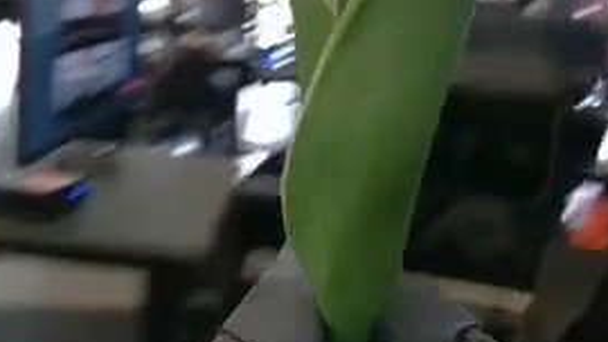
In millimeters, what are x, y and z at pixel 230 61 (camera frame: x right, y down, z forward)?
(-372, -548, 3645)

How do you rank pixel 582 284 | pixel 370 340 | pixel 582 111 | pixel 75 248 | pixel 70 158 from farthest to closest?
pixel 70 158 → pixel 75 248 → pixel 582 111 → pixel 582 284 → pixel 370 340

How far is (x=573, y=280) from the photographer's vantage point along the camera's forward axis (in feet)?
0.74

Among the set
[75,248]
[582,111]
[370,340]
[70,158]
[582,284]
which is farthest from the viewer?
[70,158]

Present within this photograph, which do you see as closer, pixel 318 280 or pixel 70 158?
pixel 318 280

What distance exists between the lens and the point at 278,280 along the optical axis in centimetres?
8.8

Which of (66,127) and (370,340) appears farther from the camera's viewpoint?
(66,127)

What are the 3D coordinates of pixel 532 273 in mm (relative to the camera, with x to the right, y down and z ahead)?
(76, 34, 250)

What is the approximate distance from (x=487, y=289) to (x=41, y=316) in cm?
298.6

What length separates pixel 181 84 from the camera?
365.0cm

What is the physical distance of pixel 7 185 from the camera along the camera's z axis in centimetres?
126.6

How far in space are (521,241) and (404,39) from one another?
0.627 ft

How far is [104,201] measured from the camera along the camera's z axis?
54.59 inches

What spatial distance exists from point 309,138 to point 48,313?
314.3 cm

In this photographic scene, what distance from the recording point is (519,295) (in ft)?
0.81

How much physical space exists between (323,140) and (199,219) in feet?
4.20

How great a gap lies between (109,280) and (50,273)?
27.4 centimetres

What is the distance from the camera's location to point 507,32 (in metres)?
0.31

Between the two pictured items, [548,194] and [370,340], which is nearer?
[370,340]

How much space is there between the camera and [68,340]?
278.5 centimetres

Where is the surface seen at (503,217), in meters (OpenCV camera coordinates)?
(0.070, 0.016, 0.263)

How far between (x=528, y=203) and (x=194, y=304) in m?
1.00

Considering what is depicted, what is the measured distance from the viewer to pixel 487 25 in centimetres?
31.3
